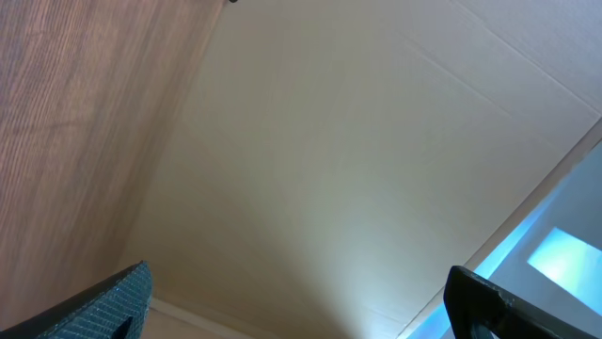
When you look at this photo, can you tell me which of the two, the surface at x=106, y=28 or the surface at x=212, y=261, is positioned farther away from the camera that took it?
The surface at x=212, y=261
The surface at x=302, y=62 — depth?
55.2 cm
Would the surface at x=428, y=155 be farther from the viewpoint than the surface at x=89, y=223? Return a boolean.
True
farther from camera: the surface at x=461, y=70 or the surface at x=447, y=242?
The surface at x=447, y=242
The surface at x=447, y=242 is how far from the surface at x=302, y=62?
51.8 cm
